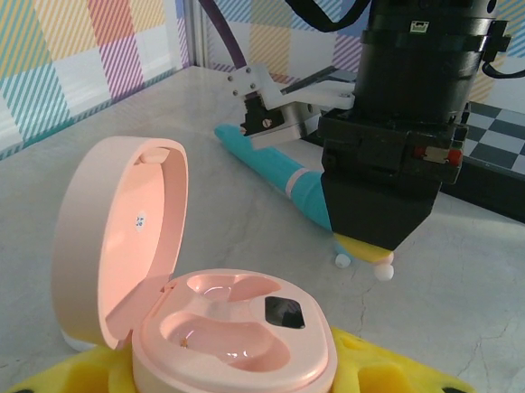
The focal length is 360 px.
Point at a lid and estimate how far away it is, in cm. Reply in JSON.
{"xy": [123, 212], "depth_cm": 8.1}
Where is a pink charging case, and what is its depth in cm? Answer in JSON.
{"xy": [235, 354], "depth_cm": 6.7}
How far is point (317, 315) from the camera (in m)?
0.079
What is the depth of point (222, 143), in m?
0.480
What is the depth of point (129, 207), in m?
0.084
